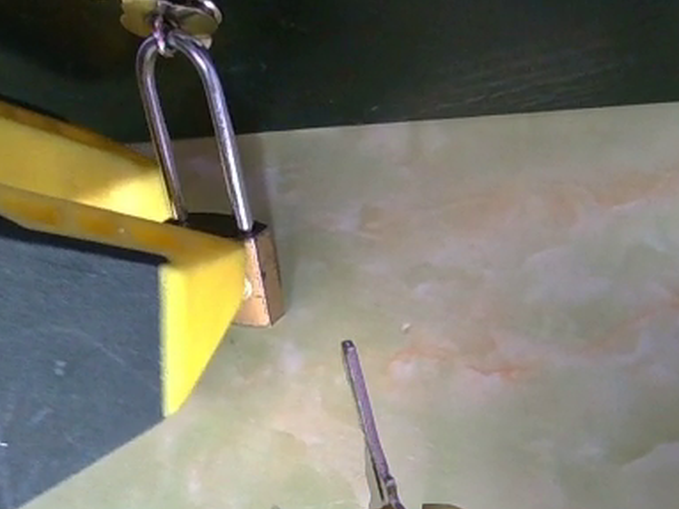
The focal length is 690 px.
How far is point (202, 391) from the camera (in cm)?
18.8
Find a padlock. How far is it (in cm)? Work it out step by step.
Pixel: (263, 307)
Endpoints: (154, 27), (256, 326)
Apparent size = √((256 − 154)² + (326 − 27)²) = 316 px
Physical size ≈ 7.5 cm
Depth = focal length × physical size / apparent size = 690 × 7.5 / 316 = 16.4 cm
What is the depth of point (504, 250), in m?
0.17
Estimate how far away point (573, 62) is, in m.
0.15
